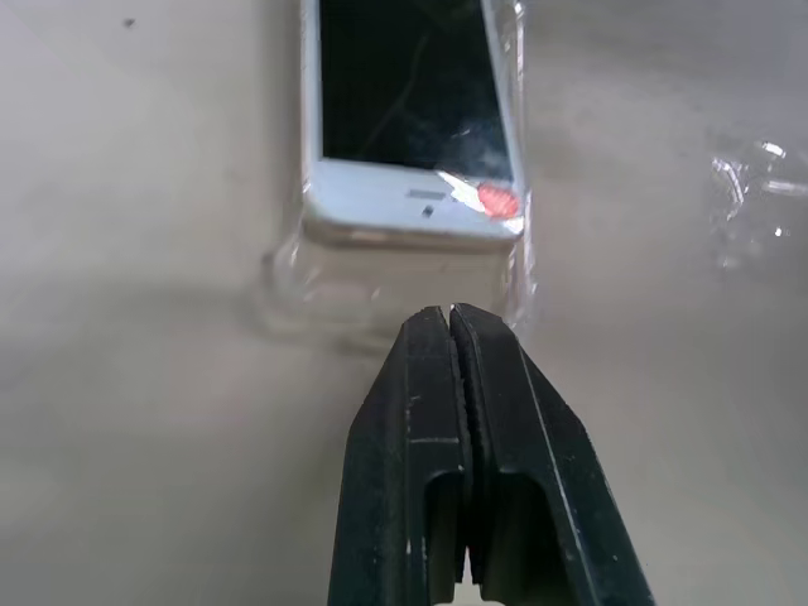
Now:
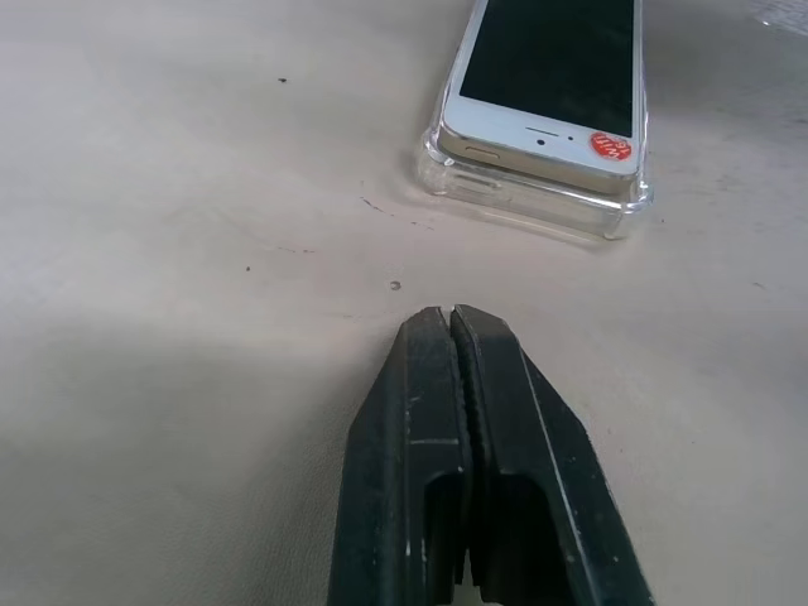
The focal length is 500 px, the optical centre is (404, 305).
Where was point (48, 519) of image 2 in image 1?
out of view
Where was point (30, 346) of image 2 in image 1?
out of view
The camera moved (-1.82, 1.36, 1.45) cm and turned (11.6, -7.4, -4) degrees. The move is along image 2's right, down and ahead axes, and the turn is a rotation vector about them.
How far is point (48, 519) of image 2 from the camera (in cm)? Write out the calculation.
Same point in image 1: out of view, so can't triangulate
Estimated depth ≈ 8.4 cm
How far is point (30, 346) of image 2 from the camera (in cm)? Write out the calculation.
Same point in image 1: out of view, so can't triangulate
Estimated depth ≈ 10.1 cm
